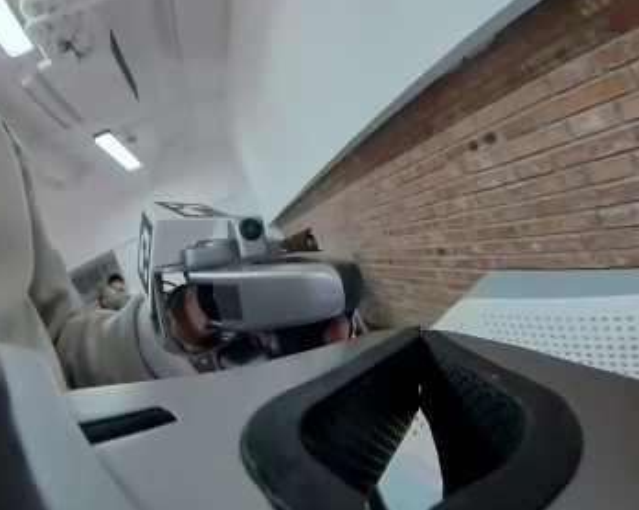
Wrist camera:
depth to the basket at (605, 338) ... 0.233 metres
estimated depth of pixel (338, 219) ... 2.073 metres
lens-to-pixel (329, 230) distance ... 2.399 metres
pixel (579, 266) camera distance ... 0.553 metres
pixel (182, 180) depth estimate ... 4.274 metres
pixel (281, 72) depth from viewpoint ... 1.411 metres
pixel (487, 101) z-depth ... 0.572 metres
